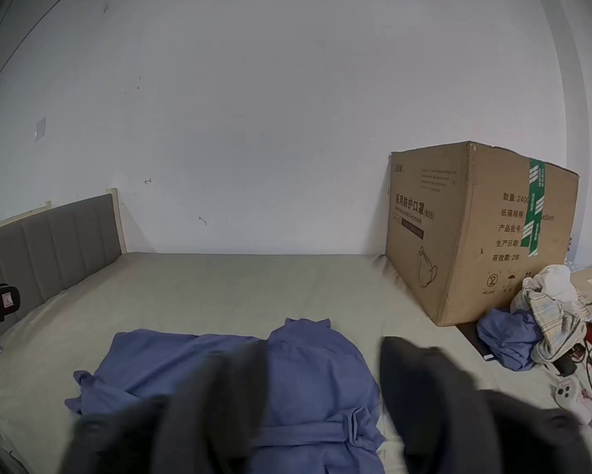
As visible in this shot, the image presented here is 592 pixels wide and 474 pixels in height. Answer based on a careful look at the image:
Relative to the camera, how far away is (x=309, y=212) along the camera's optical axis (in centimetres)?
111.7

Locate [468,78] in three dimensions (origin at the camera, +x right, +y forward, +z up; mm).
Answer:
(868, 821, 847)

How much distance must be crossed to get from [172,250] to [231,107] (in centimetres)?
80.8

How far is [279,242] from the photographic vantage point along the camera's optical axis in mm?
1167

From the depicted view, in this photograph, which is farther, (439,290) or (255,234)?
(255,234)

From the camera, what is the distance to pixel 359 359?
452 millimetres

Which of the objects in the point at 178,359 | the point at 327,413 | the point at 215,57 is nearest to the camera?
the point at 327,413

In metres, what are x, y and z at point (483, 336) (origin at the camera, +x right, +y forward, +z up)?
(0.487, 0.450, -0.267)

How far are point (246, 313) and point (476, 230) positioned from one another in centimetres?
66.8

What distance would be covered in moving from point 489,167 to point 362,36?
92.2 centimetres

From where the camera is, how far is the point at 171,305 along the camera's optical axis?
697mm

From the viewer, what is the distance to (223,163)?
42.50 inches

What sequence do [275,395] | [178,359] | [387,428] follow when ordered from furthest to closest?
[178,359] → [275,395] → [387,428]

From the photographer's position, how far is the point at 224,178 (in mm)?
1100

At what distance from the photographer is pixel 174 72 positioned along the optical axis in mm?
953

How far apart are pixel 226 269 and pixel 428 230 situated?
79.6 cm

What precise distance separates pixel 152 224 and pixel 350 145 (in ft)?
3.709

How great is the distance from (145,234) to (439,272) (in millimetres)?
1440

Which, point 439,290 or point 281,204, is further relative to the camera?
point 281,204

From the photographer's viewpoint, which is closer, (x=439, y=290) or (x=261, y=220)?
(x=439, y=290)

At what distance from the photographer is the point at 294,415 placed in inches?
13.54

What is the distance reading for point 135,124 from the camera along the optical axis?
104.1 centimetres

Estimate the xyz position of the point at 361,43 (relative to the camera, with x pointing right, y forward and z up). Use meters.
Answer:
(0.279, 0.851, 0.932)
